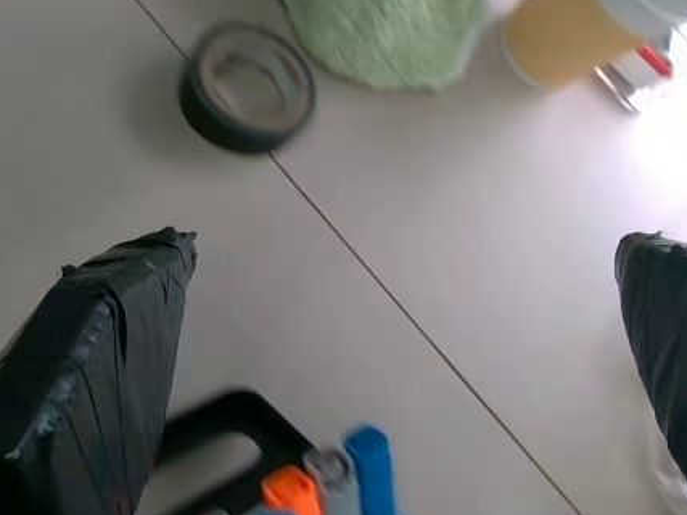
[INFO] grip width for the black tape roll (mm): 49
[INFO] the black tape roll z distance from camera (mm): 244
